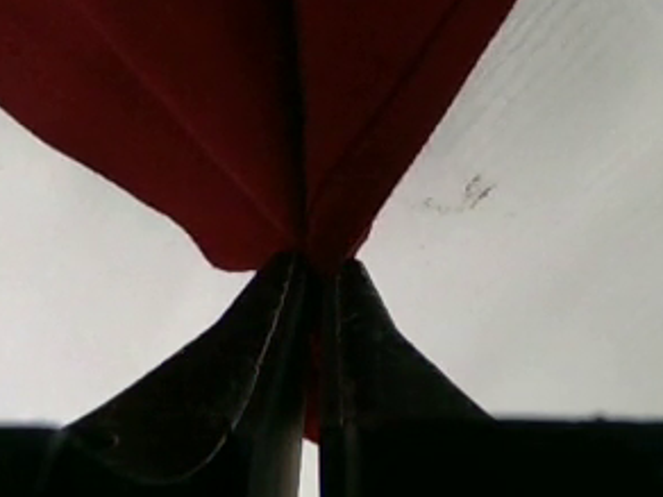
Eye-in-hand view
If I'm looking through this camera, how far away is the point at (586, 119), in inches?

7.9 in.

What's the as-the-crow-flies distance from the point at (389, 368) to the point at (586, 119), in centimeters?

12.4 cm.

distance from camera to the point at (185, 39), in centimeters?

18.1 cm.

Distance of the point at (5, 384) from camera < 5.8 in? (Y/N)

N.

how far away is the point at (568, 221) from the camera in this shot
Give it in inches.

8.6 in.

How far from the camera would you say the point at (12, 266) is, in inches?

9.6 in.

